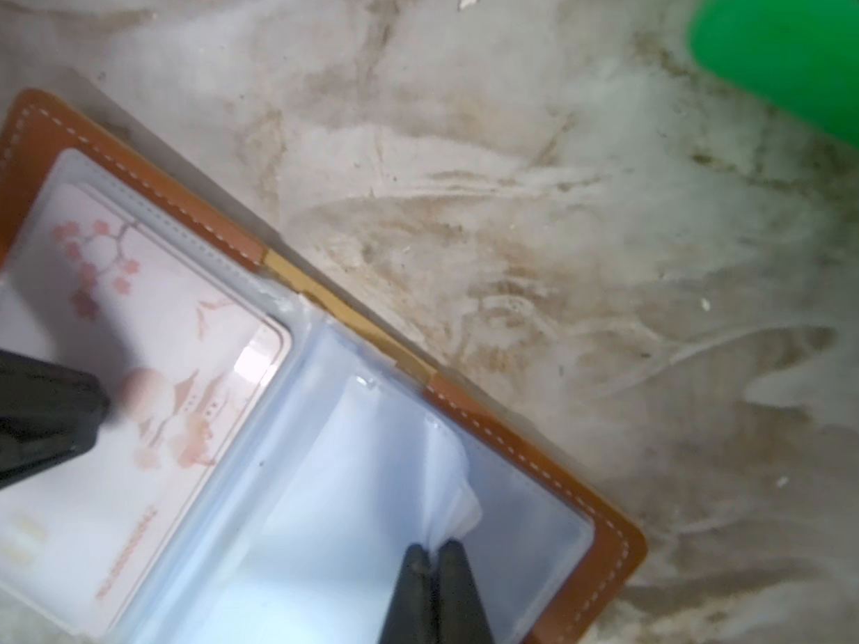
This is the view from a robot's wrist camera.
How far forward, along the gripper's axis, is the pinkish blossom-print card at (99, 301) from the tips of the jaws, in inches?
1.2 inches

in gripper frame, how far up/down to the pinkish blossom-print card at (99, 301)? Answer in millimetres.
41 millimetres up

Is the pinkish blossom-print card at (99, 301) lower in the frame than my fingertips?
no

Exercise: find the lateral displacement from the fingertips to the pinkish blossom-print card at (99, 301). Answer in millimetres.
72 millimetres left

